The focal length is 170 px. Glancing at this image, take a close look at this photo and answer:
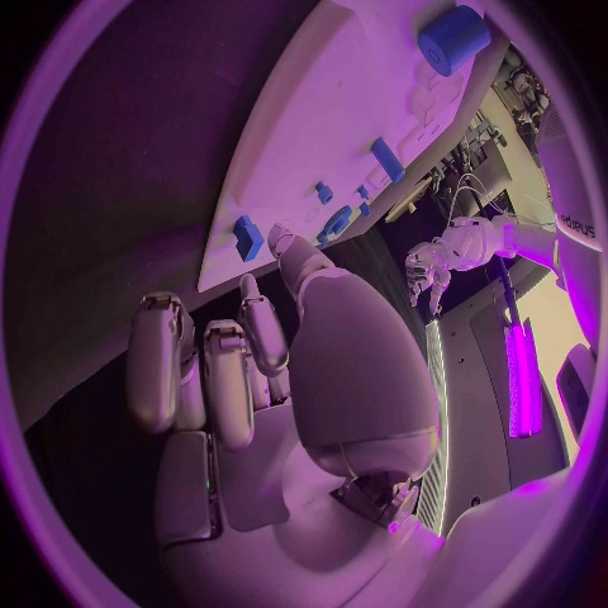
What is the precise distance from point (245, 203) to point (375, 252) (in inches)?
86.23

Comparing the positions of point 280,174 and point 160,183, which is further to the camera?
point 280,174

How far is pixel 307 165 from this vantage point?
10.5 cm

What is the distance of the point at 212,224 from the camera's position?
11.6 cm

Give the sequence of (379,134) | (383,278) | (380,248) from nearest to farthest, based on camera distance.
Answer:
(379,134)
(383,278)
(380,248)

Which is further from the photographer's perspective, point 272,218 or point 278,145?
point 272,218

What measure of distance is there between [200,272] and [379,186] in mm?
323

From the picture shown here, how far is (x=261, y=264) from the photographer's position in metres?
0.246

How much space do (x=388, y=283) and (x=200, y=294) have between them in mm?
2002

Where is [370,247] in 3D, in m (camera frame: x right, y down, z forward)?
(0.863, -0.547, 1.913)

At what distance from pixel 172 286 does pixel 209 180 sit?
0.094 m

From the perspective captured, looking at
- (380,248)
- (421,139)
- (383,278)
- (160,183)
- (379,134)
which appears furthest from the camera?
(380,248)

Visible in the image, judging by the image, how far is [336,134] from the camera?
93mm

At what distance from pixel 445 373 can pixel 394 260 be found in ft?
5.047

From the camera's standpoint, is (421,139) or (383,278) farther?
(383,278)

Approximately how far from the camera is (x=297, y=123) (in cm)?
7.0

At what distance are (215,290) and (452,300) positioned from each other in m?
3.311

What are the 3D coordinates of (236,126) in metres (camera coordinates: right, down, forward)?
(-0.033, -0.076, 0.068)

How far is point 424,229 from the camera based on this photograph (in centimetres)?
195.8

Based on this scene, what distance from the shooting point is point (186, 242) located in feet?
0.365

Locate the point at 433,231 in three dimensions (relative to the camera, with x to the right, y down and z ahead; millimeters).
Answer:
(1896, -823, 1877)

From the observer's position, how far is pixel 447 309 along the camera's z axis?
2.220 metres

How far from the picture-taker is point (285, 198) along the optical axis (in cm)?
12.3
